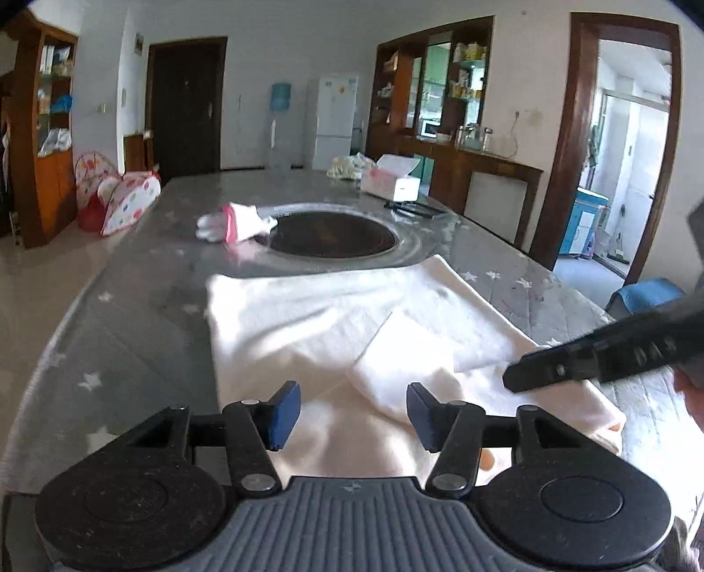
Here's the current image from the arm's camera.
estimated depth of the white fridge located at (337, 114):
11.5ft.
pixel (110, 222) camera depth:
6.8ft.
range to pixel (511, 144):
6.7ft.
closer one (pixel (479, 174), pixel (200, 111)):
Pixel (479, 174).
pixel (516, 425) observed depth:
0.3ft.
distance from pixel (144, 445) to the white fridge located at (337, 114):
13.8ft.
measured depth of pixel (144, 445):
0.2ft.
pixel (257, 306) depth value:
1.0ft.
